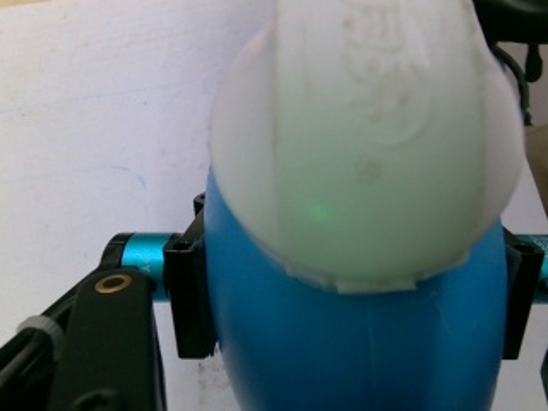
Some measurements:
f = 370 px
Farther one, pixel (473,375) or pixel (156,204)?
pixel (156,204)

Tell me how much more distant pixel (485,23) is than pixel (117,286). Answer in centimeters.
~46.8 centimetres

Pixel (31,257) vs pixel (208,261): is the first one nearer the camera?
no

Measure pixel (117,286) to pixel (473,375), straight line. Answer in centimeters.
~6.9 centimetres

How far into the scene is pixel (206,319), counting from the camera, in centimeters?
~8.7 centimetres

Could you work out the distance between pixel (208,261) and pixel (156,204), in centimeters?
~22.7 centimetres

How far does pixel (485,23) sit from pixel (31,257), in centimeters?
~65.1 centimetres

